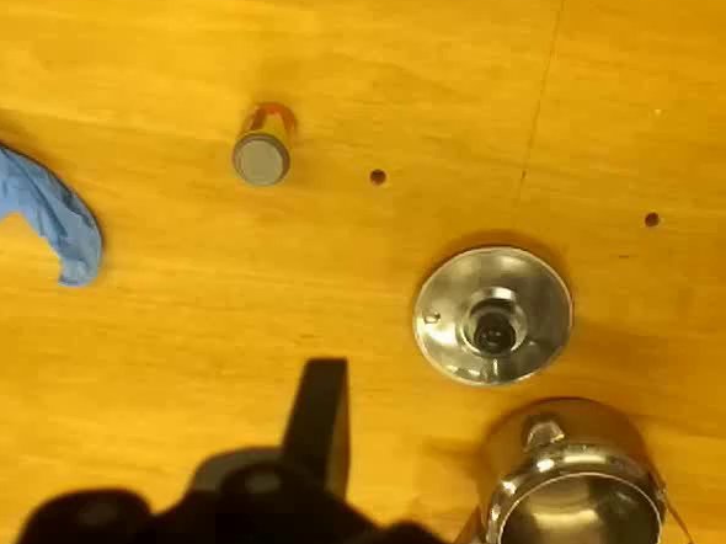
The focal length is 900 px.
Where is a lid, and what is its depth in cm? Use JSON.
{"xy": [495, 307], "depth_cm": 52.9}
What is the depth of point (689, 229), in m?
0.524
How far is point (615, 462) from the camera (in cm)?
52.0
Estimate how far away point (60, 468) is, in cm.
60.0
